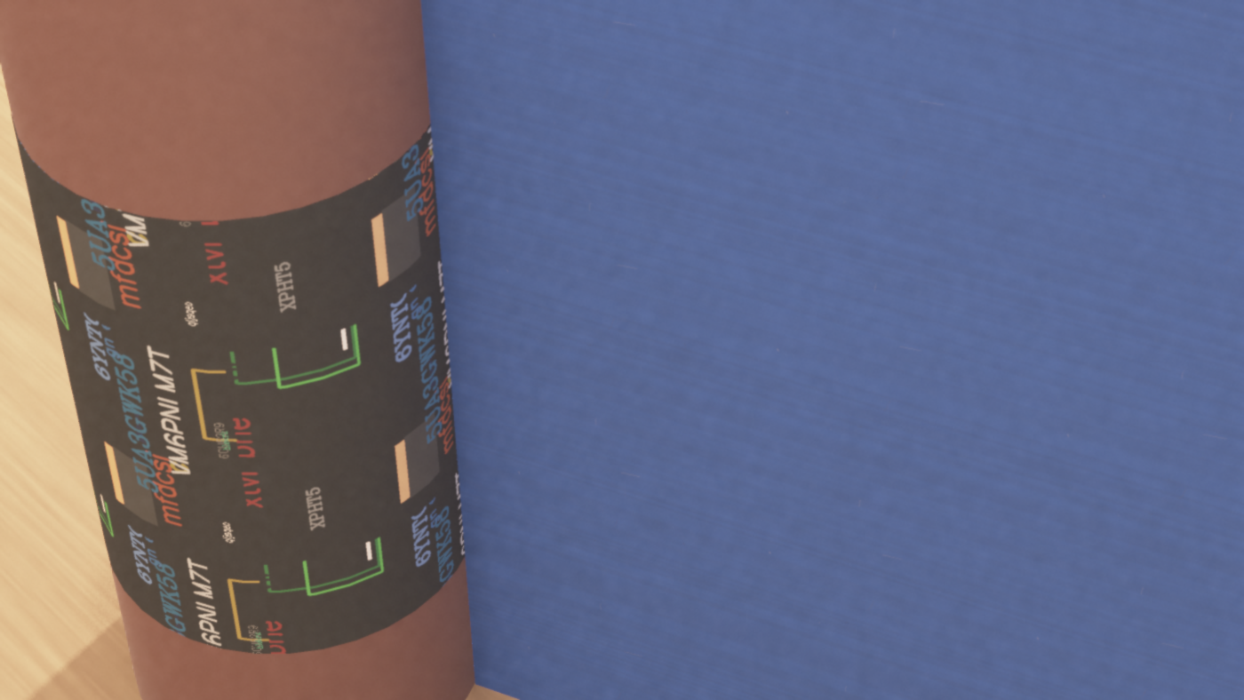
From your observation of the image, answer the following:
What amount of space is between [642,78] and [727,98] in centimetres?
1.5

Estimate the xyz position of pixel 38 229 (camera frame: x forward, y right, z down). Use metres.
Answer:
(0.458, -0.103, -0.021)

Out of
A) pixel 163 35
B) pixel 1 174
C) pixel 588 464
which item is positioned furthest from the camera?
pixel 1 174

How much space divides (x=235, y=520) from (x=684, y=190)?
0.110 meters

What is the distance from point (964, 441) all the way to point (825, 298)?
3.5cm

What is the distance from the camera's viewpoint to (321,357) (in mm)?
454

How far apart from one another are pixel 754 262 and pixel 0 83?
33.3 centimetres

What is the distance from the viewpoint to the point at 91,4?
0.404 m

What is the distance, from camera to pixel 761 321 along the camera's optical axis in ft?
1.455

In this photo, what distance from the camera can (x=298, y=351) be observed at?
451 millimetres

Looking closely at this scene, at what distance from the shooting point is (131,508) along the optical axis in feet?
1.605

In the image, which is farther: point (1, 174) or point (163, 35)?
point (1, 174)

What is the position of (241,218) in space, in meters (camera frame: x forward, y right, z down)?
(0.429, -0.063, -0.022)

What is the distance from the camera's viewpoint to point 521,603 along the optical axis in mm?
524

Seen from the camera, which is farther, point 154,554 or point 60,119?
point 154,554

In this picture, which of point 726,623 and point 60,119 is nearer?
point 60,119

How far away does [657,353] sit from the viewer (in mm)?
459

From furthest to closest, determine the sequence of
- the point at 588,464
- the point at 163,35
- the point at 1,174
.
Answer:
the point at 1,174 → the point at 588,464 → the point at 163,35

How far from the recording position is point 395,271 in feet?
1.489

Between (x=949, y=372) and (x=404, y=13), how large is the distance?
107 mm

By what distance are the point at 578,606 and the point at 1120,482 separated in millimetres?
127

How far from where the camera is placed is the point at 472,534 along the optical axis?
0.516m

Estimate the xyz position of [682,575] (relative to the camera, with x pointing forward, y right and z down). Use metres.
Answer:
(0.497, 0.012, 0.043)
